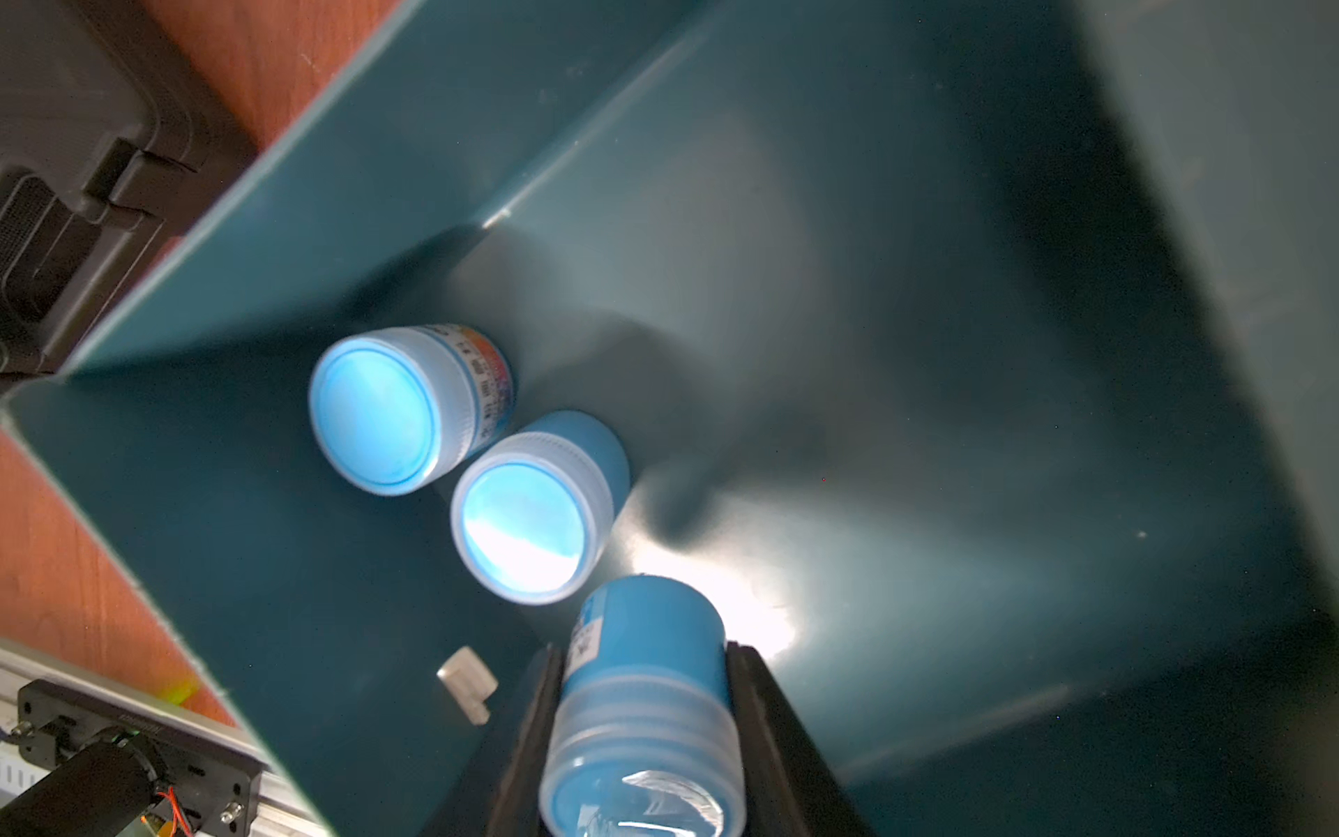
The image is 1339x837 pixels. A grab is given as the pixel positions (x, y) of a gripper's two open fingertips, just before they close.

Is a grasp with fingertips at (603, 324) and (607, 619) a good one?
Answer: Yes

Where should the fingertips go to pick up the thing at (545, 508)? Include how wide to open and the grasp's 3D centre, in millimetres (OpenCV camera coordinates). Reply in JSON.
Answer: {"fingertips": [[574, 608], [589, 338]], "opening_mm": 74, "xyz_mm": [-18, 18, 130]}

